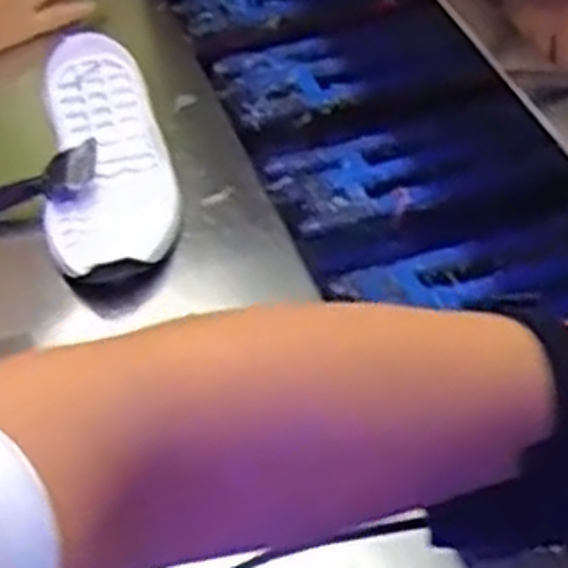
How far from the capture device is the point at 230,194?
837 millimetres

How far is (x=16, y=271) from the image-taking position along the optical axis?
2.707 feet

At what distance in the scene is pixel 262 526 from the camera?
379 millimetres

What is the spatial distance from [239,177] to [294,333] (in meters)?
0.49

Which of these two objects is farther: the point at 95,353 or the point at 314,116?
the point at 314,116

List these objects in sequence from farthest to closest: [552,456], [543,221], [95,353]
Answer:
[543,221]
[552,456]
[95,353]

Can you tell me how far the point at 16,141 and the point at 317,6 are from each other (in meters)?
0.31

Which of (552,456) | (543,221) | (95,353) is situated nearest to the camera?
(95,353)

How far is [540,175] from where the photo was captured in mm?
879

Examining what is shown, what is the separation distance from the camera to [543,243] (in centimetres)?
85.0

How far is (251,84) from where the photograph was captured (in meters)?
0.99

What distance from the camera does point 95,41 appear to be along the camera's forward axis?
92.0cm

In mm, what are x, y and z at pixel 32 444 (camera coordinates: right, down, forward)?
(-78, 49, 330)

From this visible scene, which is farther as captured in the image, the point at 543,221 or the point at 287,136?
the point at 287,136

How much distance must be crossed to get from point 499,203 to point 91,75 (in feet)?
1.17

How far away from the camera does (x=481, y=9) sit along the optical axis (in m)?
1.09

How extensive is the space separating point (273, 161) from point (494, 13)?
324mm

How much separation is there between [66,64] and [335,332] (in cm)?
60.8

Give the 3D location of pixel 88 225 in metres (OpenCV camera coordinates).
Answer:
(-0.148, -0.044, 0.801)

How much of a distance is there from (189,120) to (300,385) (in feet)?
1.86

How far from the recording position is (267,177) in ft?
2.98

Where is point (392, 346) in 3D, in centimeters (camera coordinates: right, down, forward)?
(3.8, 2.2, 38.7)
